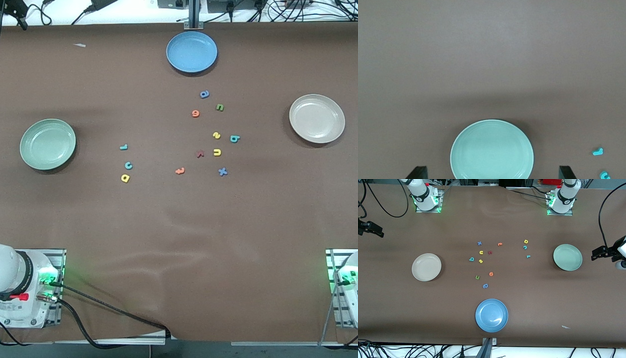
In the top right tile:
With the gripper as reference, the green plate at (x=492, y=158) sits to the left.
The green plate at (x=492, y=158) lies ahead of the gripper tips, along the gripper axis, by thirty-seven centimetres.
